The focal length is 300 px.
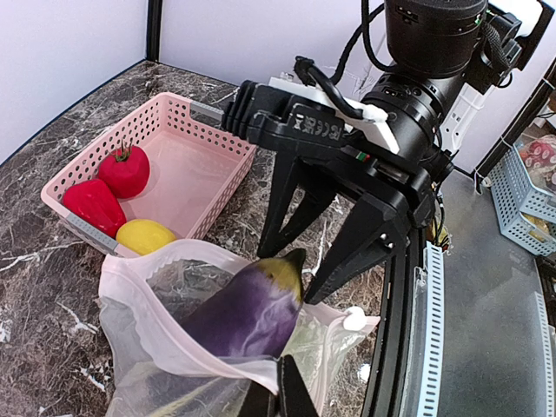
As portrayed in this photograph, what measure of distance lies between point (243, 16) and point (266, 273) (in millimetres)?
687

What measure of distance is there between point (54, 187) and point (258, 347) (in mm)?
337

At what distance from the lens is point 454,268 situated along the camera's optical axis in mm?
490

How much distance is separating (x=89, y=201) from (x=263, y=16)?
0.578 metres

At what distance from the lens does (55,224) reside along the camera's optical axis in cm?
36.5

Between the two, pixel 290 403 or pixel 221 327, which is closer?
pixel 290 403

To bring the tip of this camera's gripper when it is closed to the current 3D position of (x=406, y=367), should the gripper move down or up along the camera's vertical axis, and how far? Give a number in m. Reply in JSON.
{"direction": "down", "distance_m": 0.169}

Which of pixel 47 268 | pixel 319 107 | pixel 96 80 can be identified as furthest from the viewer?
pixel 96 80

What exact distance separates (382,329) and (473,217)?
0.427 metres

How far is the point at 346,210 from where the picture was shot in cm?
51.7

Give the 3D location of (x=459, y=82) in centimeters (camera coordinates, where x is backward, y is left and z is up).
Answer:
(-17.5, -13.9, 9.3)

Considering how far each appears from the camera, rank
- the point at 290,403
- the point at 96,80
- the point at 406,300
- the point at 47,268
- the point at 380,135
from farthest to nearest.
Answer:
the point at 96,80 > the point at 406,300 > the point at 47,268 > the point at 380,135 > the point at 290,403

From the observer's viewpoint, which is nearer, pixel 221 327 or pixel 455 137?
pixel 221 327

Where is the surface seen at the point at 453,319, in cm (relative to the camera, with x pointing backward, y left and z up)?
(-41.7, -31.2, -18.7)

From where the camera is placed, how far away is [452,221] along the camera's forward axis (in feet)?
1.886

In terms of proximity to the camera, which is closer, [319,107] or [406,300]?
[319,107]

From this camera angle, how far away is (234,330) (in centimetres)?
15.8

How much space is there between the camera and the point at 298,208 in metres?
0.228

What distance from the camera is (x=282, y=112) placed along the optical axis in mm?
112

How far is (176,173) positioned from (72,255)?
0.706 feet

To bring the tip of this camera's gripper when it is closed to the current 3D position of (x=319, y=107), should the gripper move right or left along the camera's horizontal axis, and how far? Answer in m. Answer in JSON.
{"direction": "right", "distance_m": 0.018}

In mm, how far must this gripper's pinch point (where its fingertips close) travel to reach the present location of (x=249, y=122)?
90

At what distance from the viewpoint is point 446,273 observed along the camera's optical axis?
1.569 feet

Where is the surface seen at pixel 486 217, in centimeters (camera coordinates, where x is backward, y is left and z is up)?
(-62.1, -54.9, -2.0)

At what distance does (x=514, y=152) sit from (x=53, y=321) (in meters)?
0.998

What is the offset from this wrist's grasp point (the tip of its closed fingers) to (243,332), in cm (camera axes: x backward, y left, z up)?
(-6.6, 1.8, -1.5)

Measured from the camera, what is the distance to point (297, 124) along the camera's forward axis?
0.374 feet
